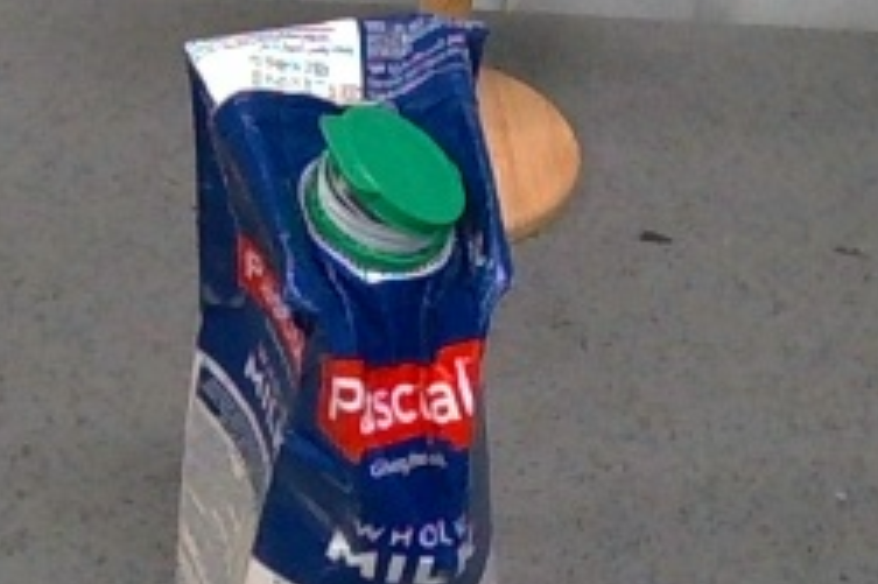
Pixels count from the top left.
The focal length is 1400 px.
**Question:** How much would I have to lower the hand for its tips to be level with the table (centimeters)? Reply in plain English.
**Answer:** The drop is 28.2 cm.

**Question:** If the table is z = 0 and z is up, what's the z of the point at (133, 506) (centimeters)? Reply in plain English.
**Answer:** Its height is 0.0 cm.

